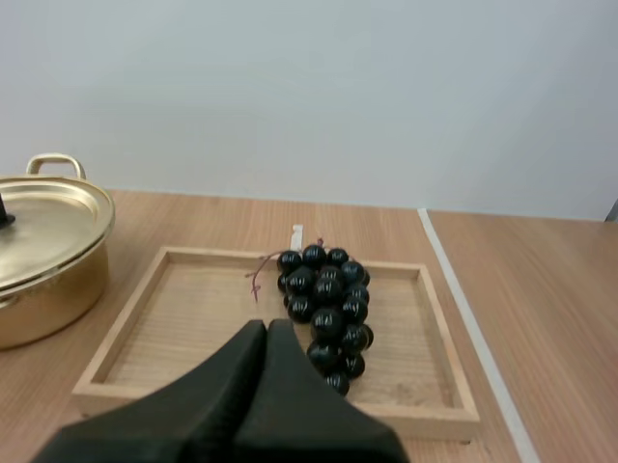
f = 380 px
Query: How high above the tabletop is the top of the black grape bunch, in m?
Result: 0.069 m
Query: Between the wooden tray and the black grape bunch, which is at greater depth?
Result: the wooden tray
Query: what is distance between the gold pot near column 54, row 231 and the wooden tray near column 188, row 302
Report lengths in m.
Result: 0.118 m
